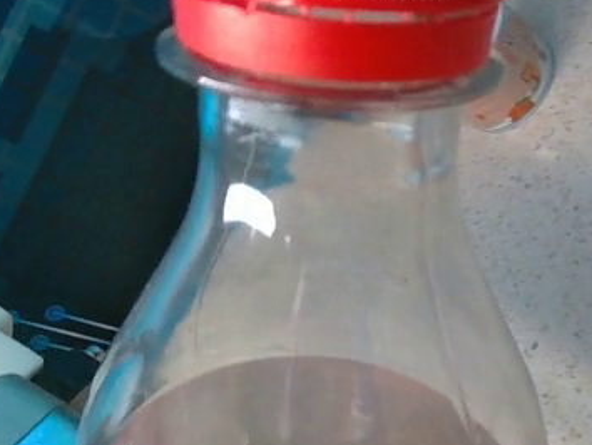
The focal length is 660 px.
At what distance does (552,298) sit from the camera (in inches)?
14.20

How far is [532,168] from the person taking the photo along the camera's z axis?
15.99 inches

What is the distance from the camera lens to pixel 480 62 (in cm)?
6.8

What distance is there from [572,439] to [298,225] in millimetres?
311

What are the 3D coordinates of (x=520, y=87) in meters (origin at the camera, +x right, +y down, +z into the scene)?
(0.144, -0.086, 0.409)

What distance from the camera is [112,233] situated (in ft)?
2.35

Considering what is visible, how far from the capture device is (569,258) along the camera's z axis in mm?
362

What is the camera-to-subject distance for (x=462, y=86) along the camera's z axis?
0.219 feet

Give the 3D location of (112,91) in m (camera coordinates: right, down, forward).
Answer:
(-0.175, -0.126, 0.670)

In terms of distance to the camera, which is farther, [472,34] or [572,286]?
[572,286]

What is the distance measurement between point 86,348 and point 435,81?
0.74 meters

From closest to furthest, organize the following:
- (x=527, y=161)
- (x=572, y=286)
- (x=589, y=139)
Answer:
(x=572, y=286) < (x=589, y=139) < (x=527, y=161)

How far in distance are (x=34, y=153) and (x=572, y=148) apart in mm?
495

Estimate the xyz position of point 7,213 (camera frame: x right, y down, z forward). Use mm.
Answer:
(-273, -8, 665)

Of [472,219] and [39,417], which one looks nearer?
[39,417]

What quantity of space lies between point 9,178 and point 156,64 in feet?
0.58

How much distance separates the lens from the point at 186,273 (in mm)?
76

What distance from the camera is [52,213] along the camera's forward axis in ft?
2.24

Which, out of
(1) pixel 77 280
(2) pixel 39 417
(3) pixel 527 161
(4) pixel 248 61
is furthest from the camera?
(1) pixel 77 280

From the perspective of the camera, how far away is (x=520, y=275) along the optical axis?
0.38 m

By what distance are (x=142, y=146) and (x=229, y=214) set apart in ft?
2.14

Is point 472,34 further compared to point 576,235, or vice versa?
point 576,235

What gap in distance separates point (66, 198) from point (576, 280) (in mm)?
510
